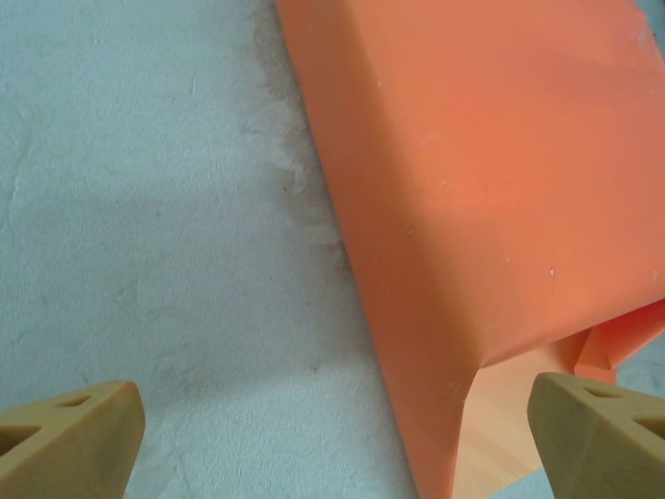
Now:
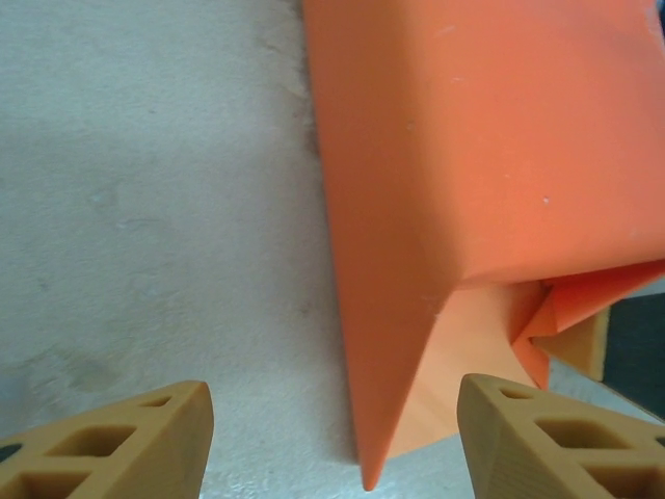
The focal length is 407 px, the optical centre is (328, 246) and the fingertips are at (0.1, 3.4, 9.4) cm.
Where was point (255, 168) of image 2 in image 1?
[253, 244]
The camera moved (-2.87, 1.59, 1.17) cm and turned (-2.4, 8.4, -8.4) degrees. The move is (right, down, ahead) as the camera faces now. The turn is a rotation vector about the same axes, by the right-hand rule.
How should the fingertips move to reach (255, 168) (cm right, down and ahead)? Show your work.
In image 1: (253, 244)
Lens distortion: small
Without the rotation = (253, 244) rotated by (2.4, -8.4, 8.4) degrees = (192, 211)
Shift in x = 192 - 255 = -63 px
Pixels from centre = 192 - 328 = -136 px
Depth = (focal length * move right - pixels from centre * move ahead) / shift = (407 * (-2.87) - (-136) * 1.17) / (-63) = (-1168.09 - (-159.12)) / (-63) = -1008.97 / (-63) = 16.0 cm
Right of the camera = (x - centre x) * depth / focal length = (255 - 328) * 16.0 / 407 = -2.9 cm
Down from the camera = (y - centre y) * depth / focal length = (168 - 246) * 16.0 / 407 = -3.1 cm
From the fingertips = (right, down, depth) - fingertips = (-2.9, -3.1, 16.0) - (0.1, 3.4, 9.4) = (-3.0, -6.5, 6.6) cm
Is that point where the fingertips would close? no
